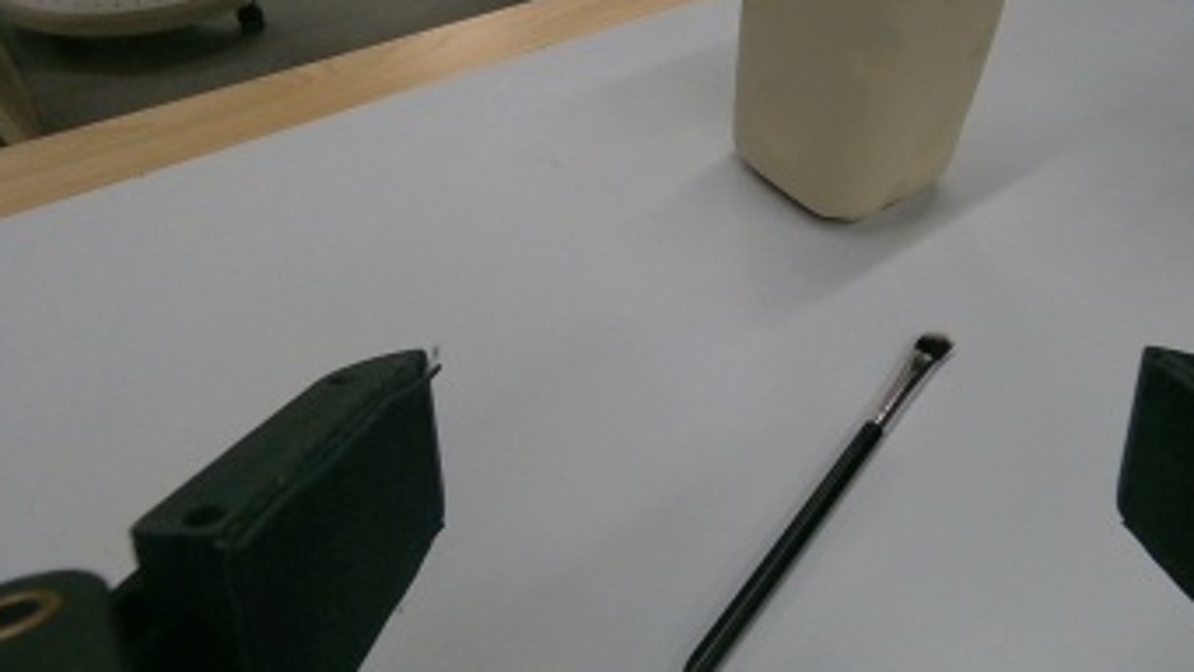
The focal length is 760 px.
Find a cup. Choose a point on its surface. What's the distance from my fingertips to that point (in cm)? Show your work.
Where the fingertips would meet: at (765, 386), depth: about 11.4 cm
Cup: at (870, 61), depth: about 26.7 cm
Forward = object depth - fingertip depth = 26.7 - 11.4 = 15.3 cm
Right of the fingertips: about 5.0 cm
Down from the fingertips: about -10.5 cm
Straight-line distance = sqrt(forward^2 + right^2 + down^2) = sqrt(15.3^2 + 5.0^2 + (-10.5)^2) = 19.2 cm
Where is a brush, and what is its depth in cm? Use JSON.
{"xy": [817, 512], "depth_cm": 23.0}
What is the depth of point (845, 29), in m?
0.26
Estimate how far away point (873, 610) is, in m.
0.21
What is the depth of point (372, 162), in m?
0.35
